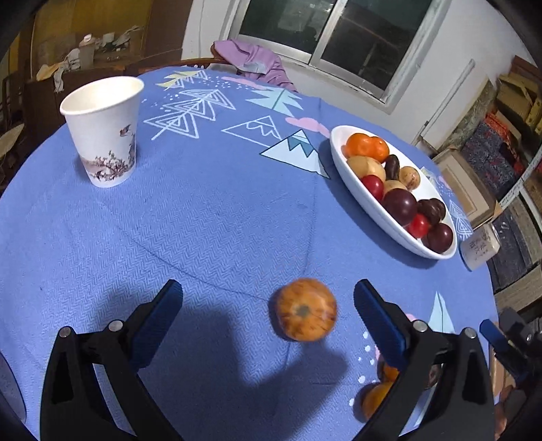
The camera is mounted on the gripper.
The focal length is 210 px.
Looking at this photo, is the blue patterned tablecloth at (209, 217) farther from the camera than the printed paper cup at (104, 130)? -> Yes.
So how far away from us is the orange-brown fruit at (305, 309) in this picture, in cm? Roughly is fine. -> 11 cm.
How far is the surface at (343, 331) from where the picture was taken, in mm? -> 139 mm.
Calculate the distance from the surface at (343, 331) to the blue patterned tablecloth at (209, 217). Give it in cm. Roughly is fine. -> 14 cm.
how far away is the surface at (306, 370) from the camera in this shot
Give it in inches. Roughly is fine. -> 4 in.
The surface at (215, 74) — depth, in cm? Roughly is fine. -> 37 cm.
